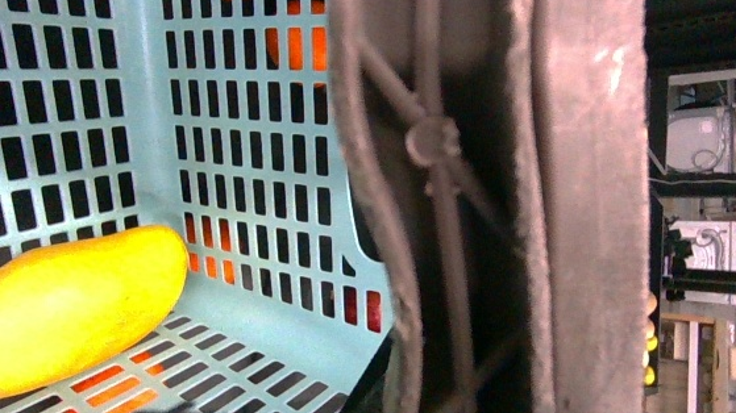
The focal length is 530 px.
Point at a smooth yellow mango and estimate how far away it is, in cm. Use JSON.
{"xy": [79, 304], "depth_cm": 25.5}
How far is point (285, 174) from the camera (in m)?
0.288
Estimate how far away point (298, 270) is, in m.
0.301
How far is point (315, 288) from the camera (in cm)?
29.9
